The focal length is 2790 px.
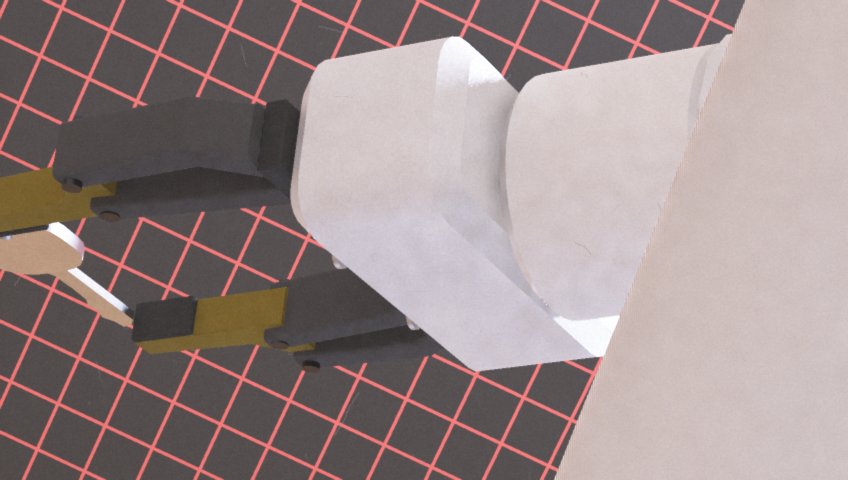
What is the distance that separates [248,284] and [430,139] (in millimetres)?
2381

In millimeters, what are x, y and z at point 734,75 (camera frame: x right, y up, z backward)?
(40, 21, -362)

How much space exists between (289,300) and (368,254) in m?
0.087

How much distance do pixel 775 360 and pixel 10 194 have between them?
0.325 m

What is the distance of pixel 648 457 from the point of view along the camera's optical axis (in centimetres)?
35.3

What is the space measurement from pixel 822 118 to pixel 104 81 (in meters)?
2.608

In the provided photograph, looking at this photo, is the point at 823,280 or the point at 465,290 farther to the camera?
the point at 465,290

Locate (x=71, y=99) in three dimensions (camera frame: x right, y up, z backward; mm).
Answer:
(-371, 148, -2929)

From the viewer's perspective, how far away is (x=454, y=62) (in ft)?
1.930

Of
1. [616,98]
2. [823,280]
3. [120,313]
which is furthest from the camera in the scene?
[120,313]

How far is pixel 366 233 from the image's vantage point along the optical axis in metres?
0.590

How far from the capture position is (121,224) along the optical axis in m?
2.949

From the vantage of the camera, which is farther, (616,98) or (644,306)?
(616,98)

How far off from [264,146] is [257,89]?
2.324 metres

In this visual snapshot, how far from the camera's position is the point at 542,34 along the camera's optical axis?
2.889 meters

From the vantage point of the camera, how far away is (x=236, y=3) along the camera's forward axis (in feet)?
9.519

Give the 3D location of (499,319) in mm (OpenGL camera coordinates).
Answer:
(17, -18, -623)

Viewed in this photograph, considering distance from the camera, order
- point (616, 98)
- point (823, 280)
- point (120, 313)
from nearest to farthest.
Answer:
1. point (823, 280)
2. point (616, 98)
3. point (120, 313)

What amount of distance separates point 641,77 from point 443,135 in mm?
44

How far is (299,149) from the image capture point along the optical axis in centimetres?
59.8

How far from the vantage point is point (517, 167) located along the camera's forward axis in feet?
1.933

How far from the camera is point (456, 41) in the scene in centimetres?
59.3
